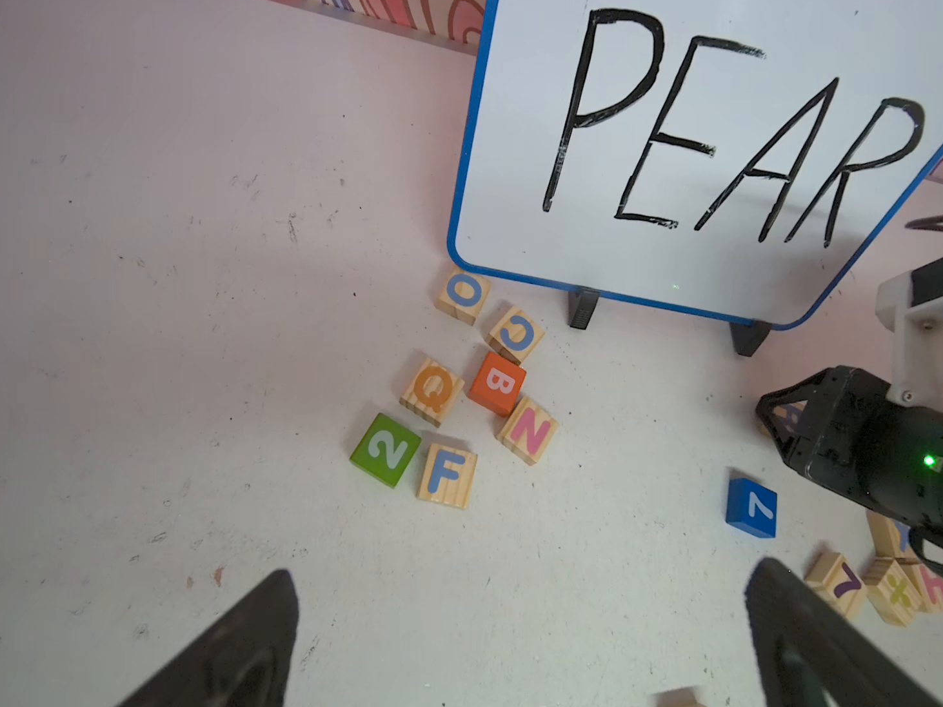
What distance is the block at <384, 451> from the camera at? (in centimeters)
about 24.9 centimeters
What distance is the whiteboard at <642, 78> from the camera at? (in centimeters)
about 23.9 centimeters
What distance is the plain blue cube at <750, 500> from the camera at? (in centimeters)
about 30.4 centimeters
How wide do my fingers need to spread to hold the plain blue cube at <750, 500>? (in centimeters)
about 3.4 centimeters
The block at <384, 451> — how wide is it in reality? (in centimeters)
about 2.9 centimeters
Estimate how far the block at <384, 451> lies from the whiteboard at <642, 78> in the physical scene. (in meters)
about 0.243 meters
